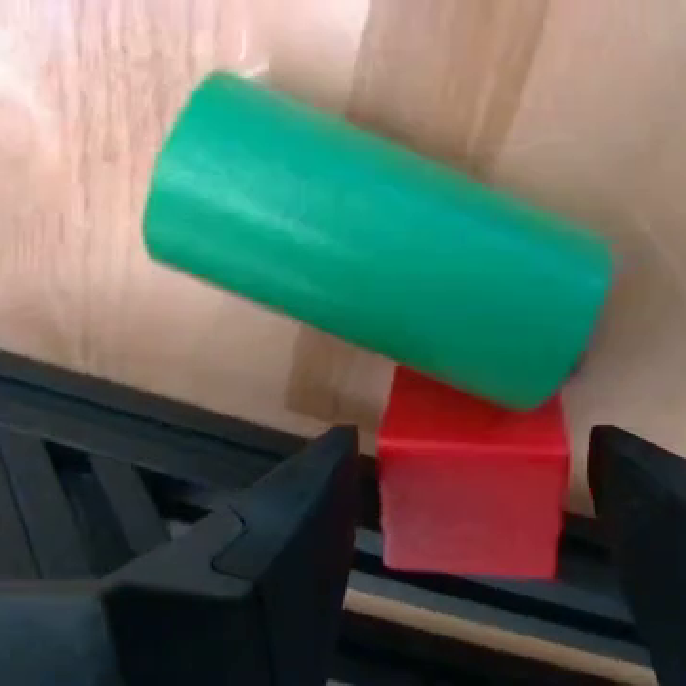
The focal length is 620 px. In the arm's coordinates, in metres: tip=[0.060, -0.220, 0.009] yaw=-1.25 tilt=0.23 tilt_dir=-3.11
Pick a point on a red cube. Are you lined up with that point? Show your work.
Red cube: at (475, 490)
Going straight down, the gripper lands at: (468, 456)
Gap right in the picture ≈ 0.001 m
Gap up in the picture ≈ 0.005 m, ignoring height (the point only appears below the landing spot because of the viewpoint)
Picture right, in the arm's axes = (cos(yaw), sin(yaw)) = (cos(-1.25), sin(-1.25)) = (0.315, -0.949)
Picture up, in the arm's axes = (-sin(yaw), cos(yaw)) = (0.949, 0.315)
Move = gap right × picture right + gap up × picture up = 0.001 × (0.315, -0.949) + 0.005 × (0.949, 0.315) = (0.005, 0.001) m
Target = tip + move = (0.060, -0.220) + (0.005, 0.001) = (0.065, -0.219) m
Distance to move = √(0.005² + 0.001²) = 0.005 m
Lined up (within 0.02 m)? 0.005 < 0.02, so yes
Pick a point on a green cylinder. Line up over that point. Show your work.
Green cylinder: at (366, 241)
Going straight down, the gripper lands at: (468, 456)
Gap right in the picture ≈ -0.015 m
Gap up in the picture ≈ 0.045 m
Picture right, in the arm's axes = (cos(yaw), sin(yaw)) = (cos(-1.25), sin(-1.25)) = (0.315, -0.949)
Picture up, in the arm's axes = (-sin(yaw), cos(yaw)) = (0.949, 0.315)
Move = gap right × picture right + gap up × picture up = -0.015 × (0.315, -0.949) + 0.045 × (0.949, 0.315) = (0.038, 0.028) m
Target = tip + move = (0.060, -0.220) + (0.038, 0.028) = (0.098, -0.192) m
Distance to move = √(0.038² + 0.028²) = 0.047 m
Lined up to begin with (within 0.02 m)? 0.047 ≥ 0.02, so no
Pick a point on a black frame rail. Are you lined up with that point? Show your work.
Black frame rail: at (23, 475)
Going straight down, the gripper lands at: (468, 456)
Gap right in the picture ≈ -0.077 m
Gap up in the picture ≈ 0.000 m
Picture right, in the arm's axes = (cos(yaw), sin(yaw)) = (cos(-1.25), sin(-1.25)) = (0.315, -0.949)
Picture up, in the arm's axes = (-sin(yaw), cos(yaw)) = (0.949, 0.315)
Move = gap right × picture right + gap up × picture up = -0.077 × (0.315, -0.949) + 0.000 × (0.949, 0.315) = (-0.024, 0.073) m
Target = tip + move = (0.060, -0.220) + (-0.024, 0.073) = (0.036, -0.147) m
Distance to move = √((-0.024)² + 0.073²) = 0.077 m
Lined up (within 0.02 m)? 0.077 ≥ 0.02, so no
